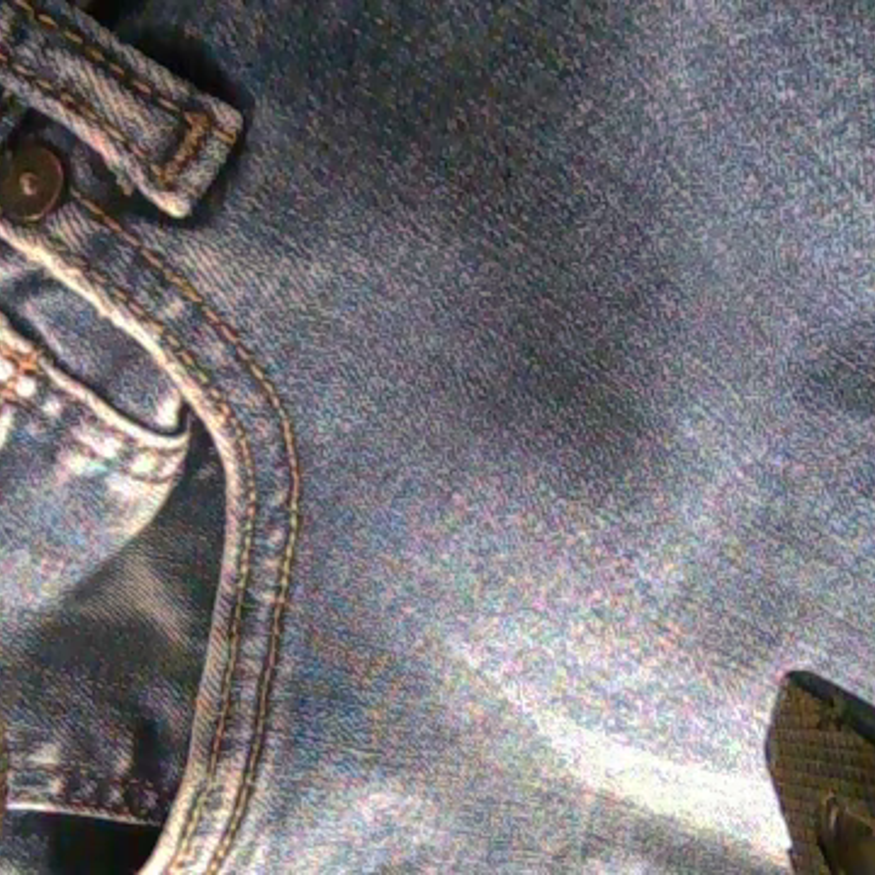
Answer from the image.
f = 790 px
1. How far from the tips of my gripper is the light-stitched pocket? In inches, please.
3.0 inches.
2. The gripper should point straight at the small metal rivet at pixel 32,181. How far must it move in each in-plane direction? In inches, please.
Left: 2.1 inches / up: 2.2 inches.
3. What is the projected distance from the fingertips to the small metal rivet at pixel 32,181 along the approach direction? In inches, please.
1.9 inches.
